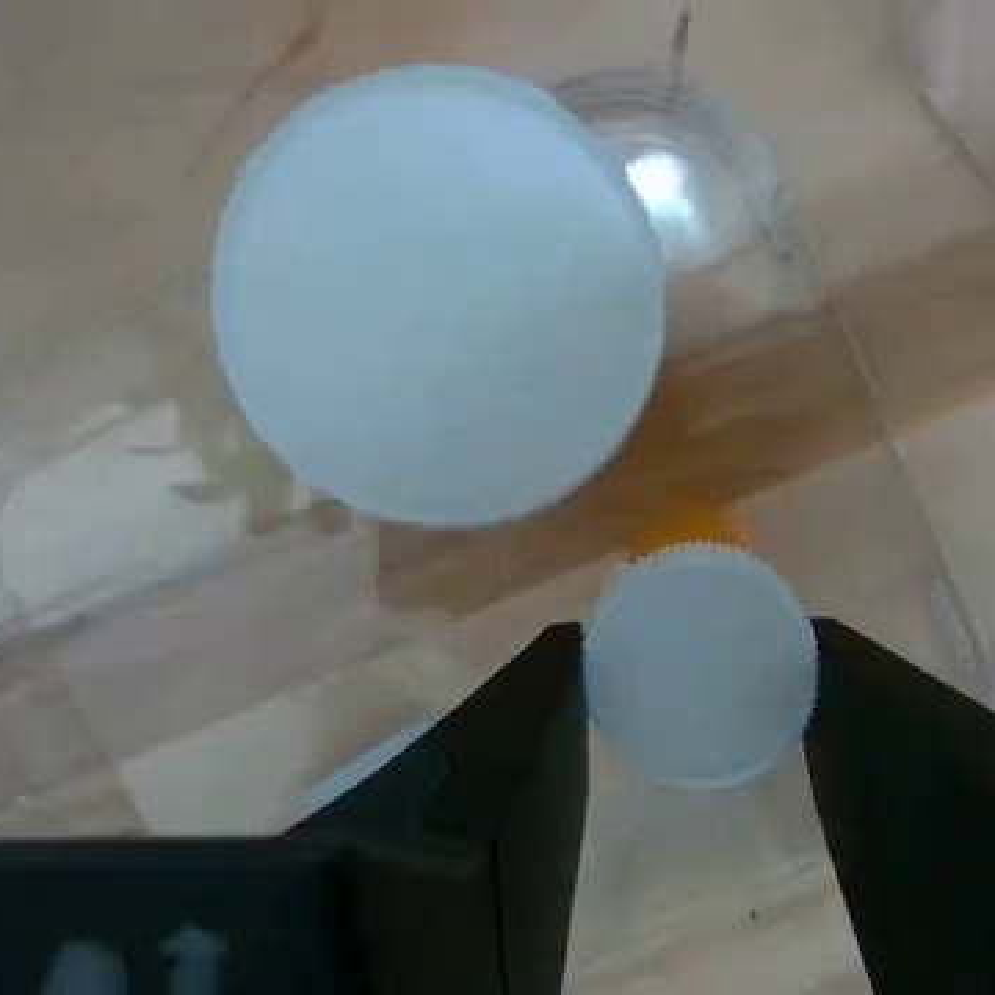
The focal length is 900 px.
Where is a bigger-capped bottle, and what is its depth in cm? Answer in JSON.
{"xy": [440, 294], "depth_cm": 8.7}
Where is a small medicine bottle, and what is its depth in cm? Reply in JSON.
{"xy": [700, 667], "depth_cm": 10.0}
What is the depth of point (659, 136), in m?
0.152
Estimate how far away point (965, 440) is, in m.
0.160
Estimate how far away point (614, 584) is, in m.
0.102
